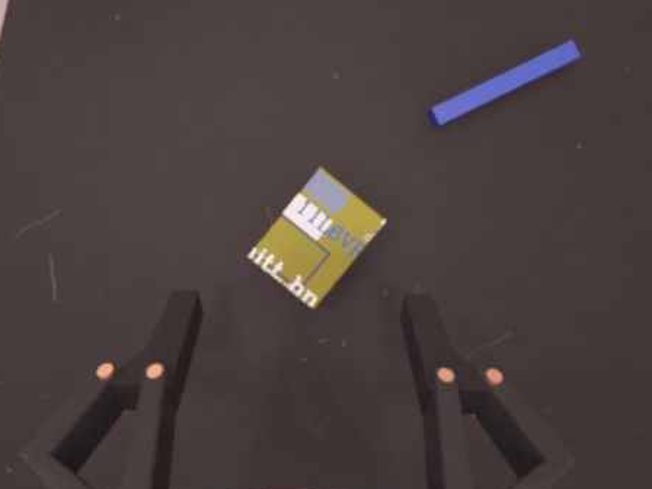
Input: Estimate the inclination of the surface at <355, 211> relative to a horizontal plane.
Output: 0°.
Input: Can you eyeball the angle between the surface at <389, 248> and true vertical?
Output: 90°.
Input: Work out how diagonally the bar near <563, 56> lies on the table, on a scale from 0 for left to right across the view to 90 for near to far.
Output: 26°.
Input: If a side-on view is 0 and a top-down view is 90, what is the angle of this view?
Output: 84°.
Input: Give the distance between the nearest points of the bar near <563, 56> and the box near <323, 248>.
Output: 0.057 meters.
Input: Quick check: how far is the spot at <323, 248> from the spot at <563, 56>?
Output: 0.161 meters.
